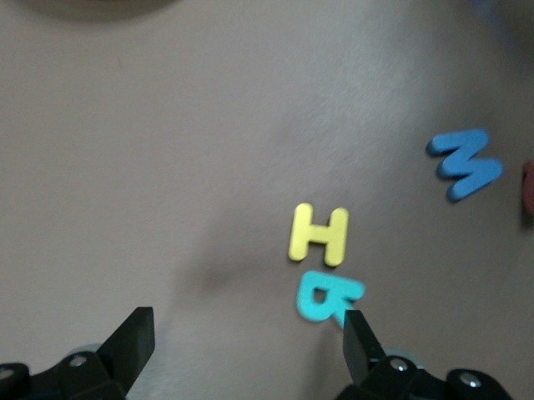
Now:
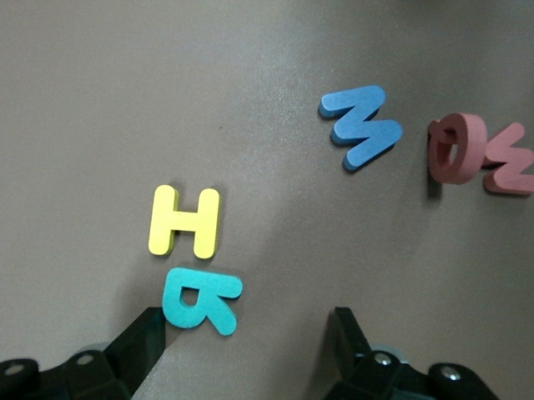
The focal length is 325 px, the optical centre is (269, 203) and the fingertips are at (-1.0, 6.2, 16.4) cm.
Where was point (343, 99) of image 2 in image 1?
[450, 140]
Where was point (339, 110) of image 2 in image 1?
[446, 149]
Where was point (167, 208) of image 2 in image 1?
[304, 222]
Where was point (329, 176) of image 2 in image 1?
[435, 203]
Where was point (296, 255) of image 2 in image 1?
[407, 268]
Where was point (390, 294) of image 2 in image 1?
[486, 307]
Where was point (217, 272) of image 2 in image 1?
[342, 277]
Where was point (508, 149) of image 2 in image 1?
out of view
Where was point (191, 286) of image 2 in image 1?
[321, 287]
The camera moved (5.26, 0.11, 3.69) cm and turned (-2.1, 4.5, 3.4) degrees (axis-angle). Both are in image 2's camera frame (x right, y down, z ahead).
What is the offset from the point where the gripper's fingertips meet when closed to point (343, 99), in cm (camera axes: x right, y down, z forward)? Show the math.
Same point in image 1: (450, 140)
Lens distortion: small
With the camera's turn undone = (450, 140) rotated by (2.1, -4.5, -3.4) degrees = (415, 121)
Parallax in x = 415 - 343 = 72 px
Pixels from centre = 415 - 269 = 146 px
Depth = (focal length · move right - pixels from centre · move ahead) / parallax = (325 · 5.26 - 146 · 3.69) / 72 = (1709.5 - 538.74) / 72 = 1170.76 / 72 = 16.3 cm
Right of the camera = (x - centre x) · depth / focal length = (343 - 269) · 16.3 / 325 = 3.7 cm
Down from the camera = (y - centre y) · depth / focal length = (99 - 203) · 16.3 / 325 = -5.2 cm
Offset = (right, down, depth) - fingertips = (3.7, -5.2, 16.3) - (-1.0, 6.2, 16.4) = (4.7, -11.4, -0.1) cm
Between the fingers? no
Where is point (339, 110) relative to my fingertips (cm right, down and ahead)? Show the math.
Same point in image 1: (446, 149)
Lens distortion: small
With the camera's turn undone = (446, 149) rotated by (2.1, -4.5, -3.4) degrees = (412, 130)
Parallax in x = 412 - 339 = 73 px
Pixels from centre = 412 - 269 = 143 px
Depth = (focal length · move right - pixels from centre · move ahead) / parallax = (325 · 5.26 - 143 · 3.69) / 73 = (1709.5 - 527.67) / 73 = 1181.83 / 73 = 16.2 cm
Right of the camera = (x - centre x) · depth / focal length = (339 - 269) · 16.2 / 325 = 3.5 cm
Down from the camera = (y - centre y) · depth / focal length = (110 - 203) · 16.2 / 325 = -4.6 cm
Offset = (right, down, depth) - fingertips = (3.5, -4.6, 16.2) - (-1.0, 6.2, 16.4) = (4.5, -10.8, -0.2) cm
Between the fingers? no
